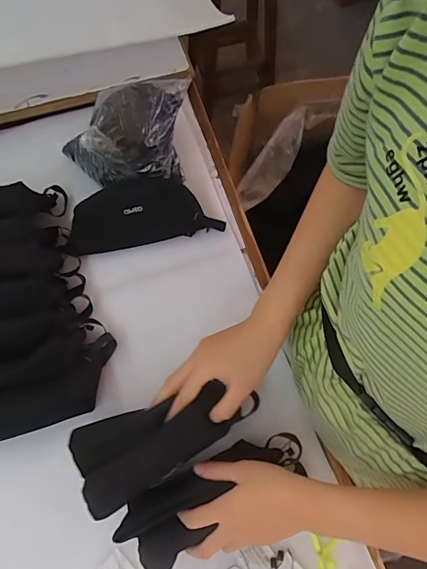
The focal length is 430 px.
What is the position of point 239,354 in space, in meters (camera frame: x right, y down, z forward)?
(0.027, 0.072, 0.442)

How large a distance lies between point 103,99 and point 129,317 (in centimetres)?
31.1

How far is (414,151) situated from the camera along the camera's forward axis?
0.765 feet

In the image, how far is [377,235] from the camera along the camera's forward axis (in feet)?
0.87

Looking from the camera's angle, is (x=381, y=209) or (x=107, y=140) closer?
(x=381, y=209)

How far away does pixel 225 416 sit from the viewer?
0.44 meters

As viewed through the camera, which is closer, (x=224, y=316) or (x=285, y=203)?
(x=224, y=316)

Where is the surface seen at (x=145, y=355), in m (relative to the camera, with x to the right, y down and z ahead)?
(-0.094, 0.099, 0.594)

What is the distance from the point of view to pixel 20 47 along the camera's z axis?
593 millimetres

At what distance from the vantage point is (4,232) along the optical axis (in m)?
0.58

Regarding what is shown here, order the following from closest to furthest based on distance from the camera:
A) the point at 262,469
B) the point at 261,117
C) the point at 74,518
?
the point at 262,469, the point at 74,518, the point at 261,117

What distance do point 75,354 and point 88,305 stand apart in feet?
0.24

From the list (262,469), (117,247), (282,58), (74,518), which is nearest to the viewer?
(262,469)

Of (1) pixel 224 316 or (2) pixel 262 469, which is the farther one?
(1) pixel 224 316

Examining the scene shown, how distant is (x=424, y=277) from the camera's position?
244 millimetres

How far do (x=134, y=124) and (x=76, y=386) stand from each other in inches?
14.27

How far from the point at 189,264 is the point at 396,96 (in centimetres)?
42.9

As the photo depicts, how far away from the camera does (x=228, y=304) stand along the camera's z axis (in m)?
0.62

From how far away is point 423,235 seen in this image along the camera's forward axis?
23.6cm

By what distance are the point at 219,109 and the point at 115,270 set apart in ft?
4.03

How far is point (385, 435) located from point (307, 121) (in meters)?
0.87

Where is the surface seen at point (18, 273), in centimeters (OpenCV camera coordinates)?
(-25.5, -1.5, 56.0)

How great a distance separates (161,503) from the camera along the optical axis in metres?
0.45
